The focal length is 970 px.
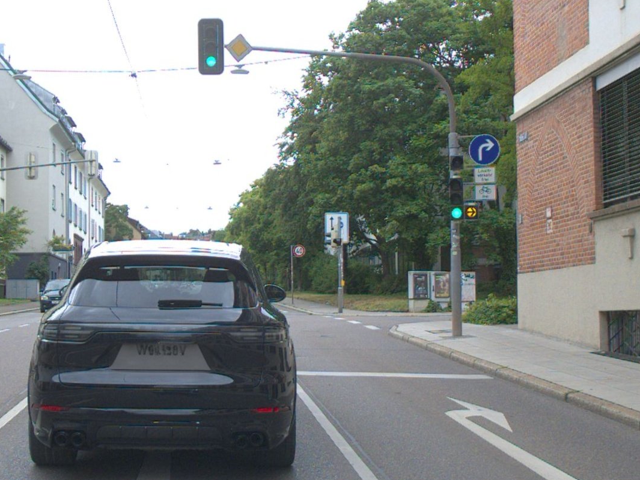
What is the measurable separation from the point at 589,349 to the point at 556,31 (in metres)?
5.79

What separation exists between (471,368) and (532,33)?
762 cm

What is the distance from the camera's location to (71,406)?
20.9ft

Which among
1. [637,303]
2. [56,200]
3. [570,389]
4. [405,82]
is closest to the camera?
[570,389]

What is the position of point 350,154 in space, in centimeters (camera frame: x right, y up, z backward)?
(136, 369, -4418)

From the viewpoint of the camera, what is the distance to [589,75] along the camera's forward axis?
16.9 m

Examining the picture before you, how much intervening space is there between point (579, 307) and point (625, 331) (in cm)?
120

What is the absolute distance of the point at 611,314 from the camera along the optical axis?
16.4 metres

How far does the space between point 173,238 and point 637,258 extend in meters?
9.53

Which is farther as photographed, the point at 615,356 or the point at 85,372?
the point at 615,356

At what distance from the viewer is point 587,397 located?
11281mm

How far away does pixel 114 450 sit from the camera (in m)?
6.38

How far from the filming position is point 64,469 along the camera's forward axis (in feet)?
20.3

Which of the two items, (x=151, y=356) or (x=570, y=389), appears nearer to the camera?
(x=151, y=356)

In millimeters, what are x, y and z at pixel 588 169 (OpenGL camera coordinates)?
(4540, 1146, -17086)

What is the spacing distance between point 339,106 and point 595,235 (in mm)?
28904

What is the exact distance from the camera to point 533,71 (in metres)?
19.7

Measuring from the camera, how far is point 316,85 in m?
47.4

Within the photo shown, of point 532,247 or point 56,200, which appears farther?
point 56,200

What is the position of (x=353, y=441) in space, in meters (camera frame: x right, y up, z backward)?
(0.28, -1.65, -8.37)

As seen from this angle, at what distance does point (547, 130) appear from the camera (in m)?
19.0

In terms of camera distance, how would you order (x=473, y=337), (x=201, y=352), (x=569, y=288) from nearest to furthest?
(x=201, y=352) → (x=569, y=288) → (x=473, y=337)

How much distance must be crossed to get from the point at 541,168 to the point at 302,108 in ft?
118
